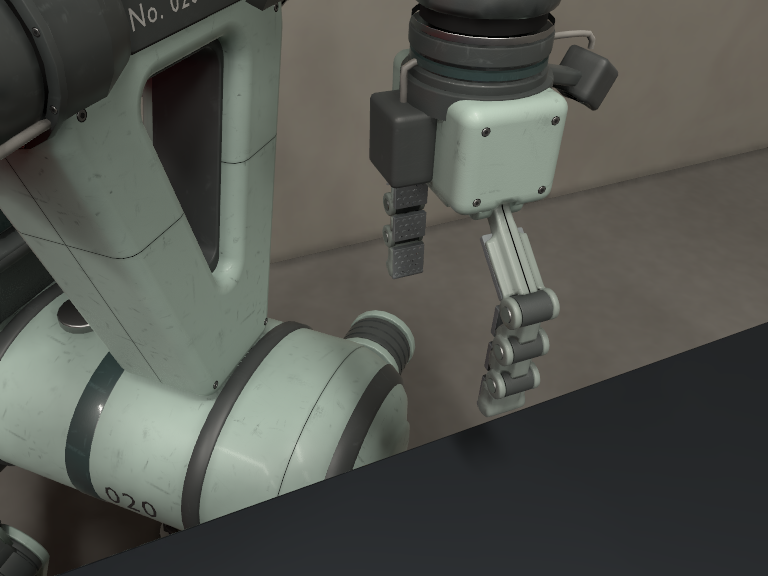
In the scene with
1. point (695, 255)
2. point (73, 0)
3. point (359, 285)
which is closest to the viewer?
point (73, 0)

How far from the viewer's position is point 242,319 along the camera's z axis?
0.647 metres

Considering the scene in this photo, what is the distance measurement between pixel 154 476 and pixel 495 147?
0.494 metres

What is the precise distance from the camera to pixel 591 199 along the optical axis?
2313 mm

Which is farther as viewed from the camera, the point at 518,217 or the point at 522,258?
the point at 518,217

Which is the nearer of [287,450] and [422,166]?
[422,166]

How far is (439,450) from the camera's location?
16.10 inches

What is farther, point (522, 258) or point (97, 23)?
point (97, 23)

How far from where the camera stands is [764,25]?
2.254 m

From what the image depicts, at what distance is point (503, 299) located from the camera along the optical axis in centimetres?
30.5

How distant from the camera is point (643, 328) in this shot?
178.9 centimetres

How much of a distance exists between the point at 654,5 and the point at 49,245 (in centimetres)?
202.9

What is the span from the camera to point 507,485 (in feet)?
1.281

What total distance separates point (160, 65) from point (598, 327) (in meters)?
1.546

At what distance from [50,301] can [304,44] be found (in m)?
1.098

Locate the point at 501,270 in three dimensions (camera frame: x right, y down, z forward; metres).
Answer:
(0.054, -0.008, 0.308)

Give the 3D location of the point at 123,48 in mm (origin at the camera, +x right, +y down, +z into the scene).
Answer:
(-156, -143, 398)

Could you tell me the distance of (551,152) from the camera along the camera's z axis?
296 millimetres

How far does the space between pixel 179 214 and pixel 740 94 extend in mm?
2472

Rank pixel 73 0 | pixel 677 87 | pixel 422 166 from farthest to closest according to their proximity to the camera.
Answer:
pixel 677 87, pixel 73 0, pixel 422 166

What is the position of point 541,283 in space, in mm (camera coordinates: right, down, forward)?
(74, -2, 312)

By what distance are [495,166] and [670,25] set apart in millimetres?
2126

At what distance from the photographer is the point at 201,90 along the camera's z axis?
0.558 meters
